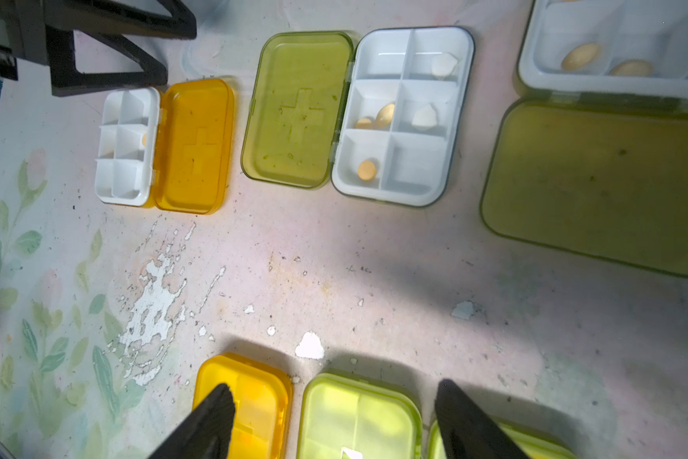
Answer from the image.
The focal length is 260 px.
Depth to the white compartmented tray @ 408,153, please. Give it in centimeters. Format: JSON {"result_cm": 15.5}
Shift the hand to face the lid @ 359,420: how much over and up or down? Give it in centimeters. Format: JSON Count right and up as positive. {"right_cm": 1.8, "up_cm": -6.6}
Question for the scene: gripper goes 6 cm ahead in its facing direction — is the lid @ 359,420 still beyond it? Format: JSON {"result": false}
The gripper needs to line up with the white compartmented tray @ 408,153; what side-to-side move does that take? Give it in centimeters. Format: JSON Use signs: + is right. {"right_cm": 4.7}
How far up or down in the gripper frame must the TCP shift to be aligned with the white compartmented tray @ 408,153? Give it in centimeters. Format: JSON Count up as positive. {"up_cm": 6.1}
